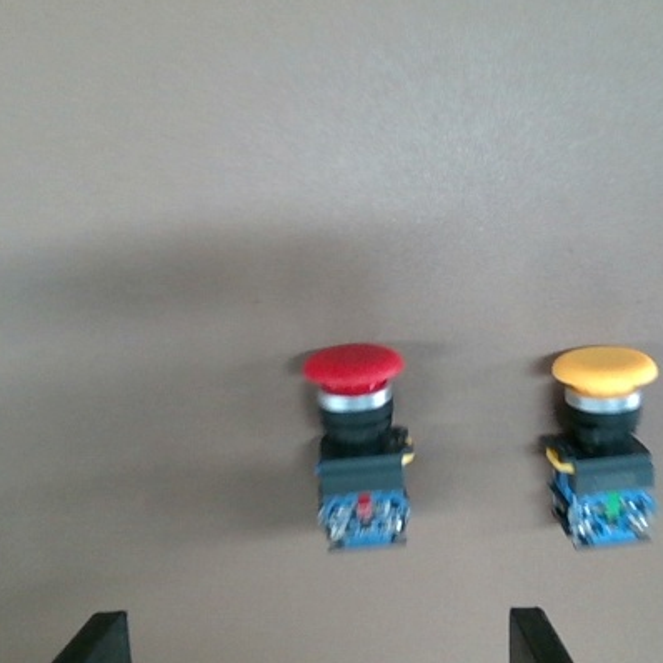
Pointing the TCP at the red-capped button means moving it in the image up.
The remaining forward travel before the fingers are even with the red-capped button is 79mm.
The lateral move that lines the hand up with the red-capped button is 8mm to the right.
